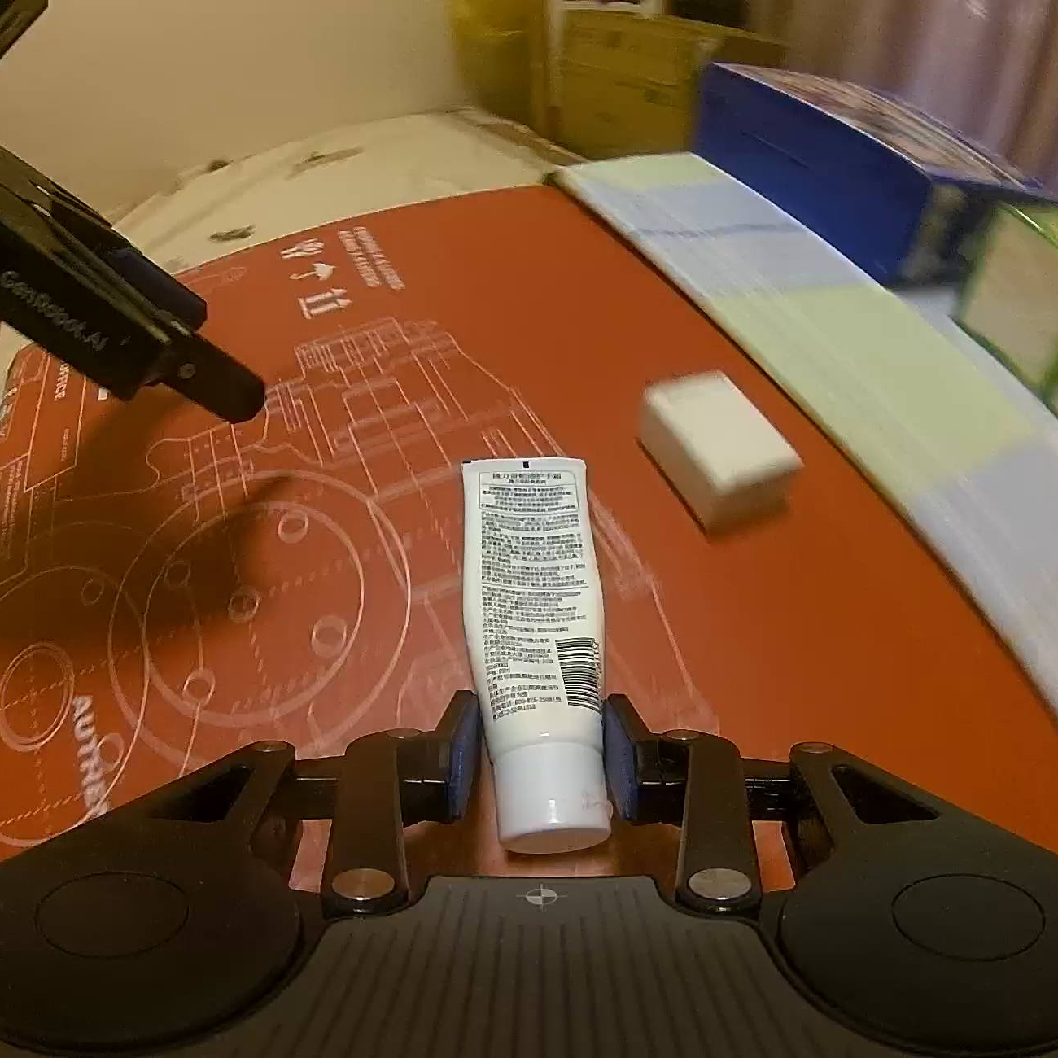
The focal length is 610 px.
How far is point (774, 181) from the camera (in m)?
0.358
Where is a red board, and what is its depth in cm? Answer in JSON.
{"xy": [191, 585], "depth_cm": 17.7}
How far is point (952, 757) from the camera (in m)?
0.153
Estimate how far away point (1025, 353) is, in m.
0.266
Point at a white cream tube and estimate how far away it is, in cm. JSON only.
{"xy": [535, 615], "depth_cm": 15.2}
